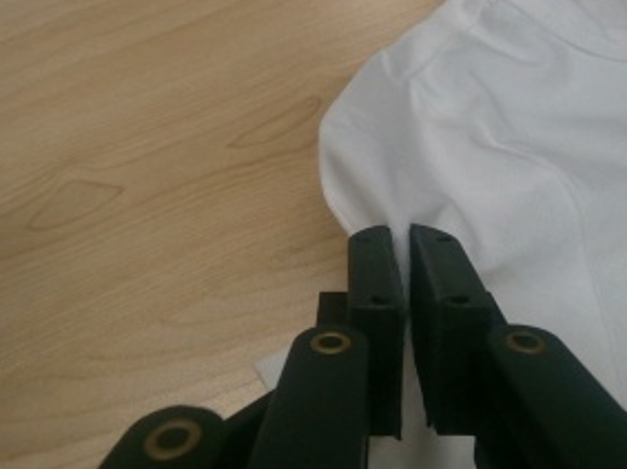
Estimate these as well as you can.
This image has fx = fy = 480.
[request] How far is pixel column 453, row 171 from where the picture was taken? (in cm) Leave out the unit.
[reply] 14.2
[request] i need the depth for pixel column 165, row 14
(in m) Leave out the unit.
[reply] 0.198
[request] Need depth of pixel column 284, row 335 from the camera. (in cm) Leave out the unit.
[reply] 13.7
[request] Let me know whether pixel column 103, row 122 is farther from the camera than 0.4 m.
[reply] no
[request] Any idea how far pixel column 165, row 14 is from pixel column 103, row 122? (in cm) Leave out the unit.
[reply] 5.6
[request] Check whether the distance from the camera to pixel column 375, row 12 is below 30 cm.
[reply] yes
